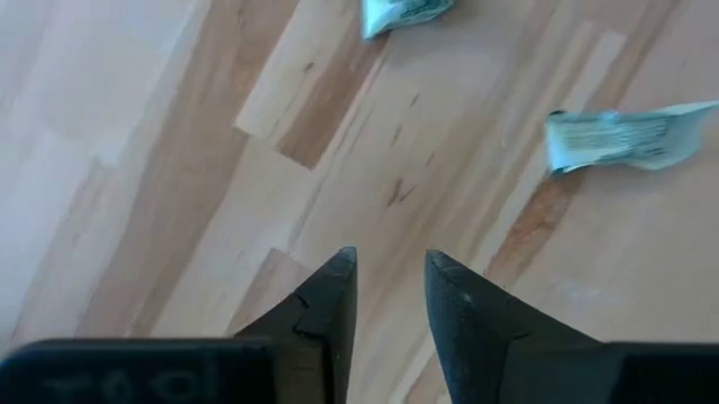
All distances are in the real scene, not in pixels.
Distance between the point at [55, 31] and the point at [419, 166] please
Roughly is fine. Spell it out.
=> one hundred ninety-one millimetres
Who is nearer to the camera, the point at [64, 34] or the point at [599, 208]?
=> the point at [599, 208]
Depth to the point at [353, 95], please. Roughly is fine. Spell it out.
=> one hundred sixty-four millimetres
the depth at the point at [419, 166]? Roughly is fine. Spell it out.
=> one hundred sixty-two millimetres
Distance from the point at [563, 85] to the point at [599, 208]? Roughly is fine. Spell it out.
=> fifty-four millimetres
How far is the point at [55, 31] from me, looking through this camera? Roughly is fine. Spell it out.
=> one hundred seventy-eight millimetres
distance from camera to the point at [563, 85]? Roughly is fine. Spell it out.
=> one hundred fifty-four millimetres
